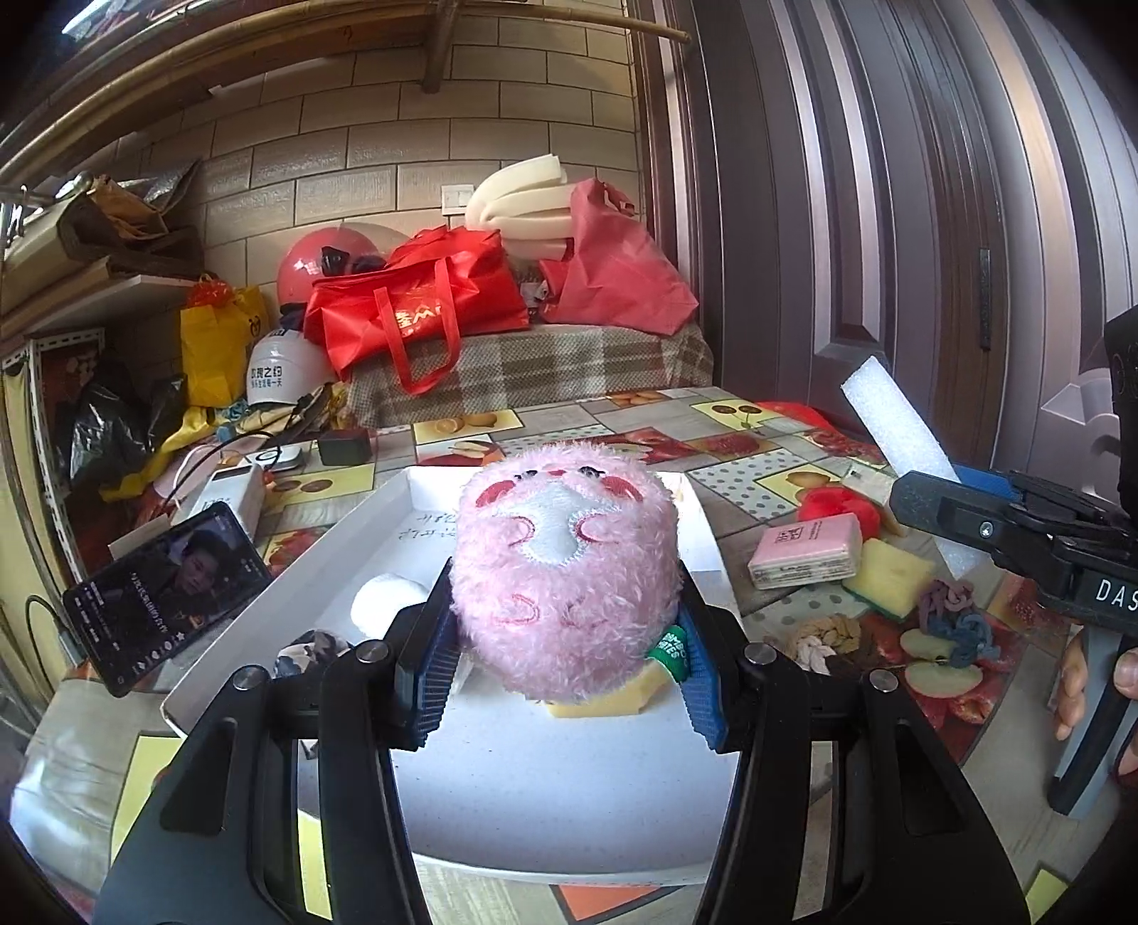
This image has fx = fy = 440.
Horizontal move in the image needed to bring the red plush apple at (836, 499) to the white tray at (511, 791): left.
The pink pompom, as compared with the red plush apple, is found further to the left in the image.
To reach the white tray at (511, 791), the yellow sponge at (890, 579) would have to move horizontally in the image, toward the left.
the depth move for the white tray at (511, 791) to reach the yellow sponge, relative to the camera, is farther
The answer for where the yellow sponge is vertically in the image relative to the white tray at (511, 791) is up.
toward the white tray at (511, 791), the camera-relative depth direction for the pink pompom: farther
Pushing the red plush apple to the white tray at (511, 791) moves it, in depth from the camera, closer
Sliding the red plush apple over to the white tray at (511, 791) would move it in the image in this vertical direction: down.
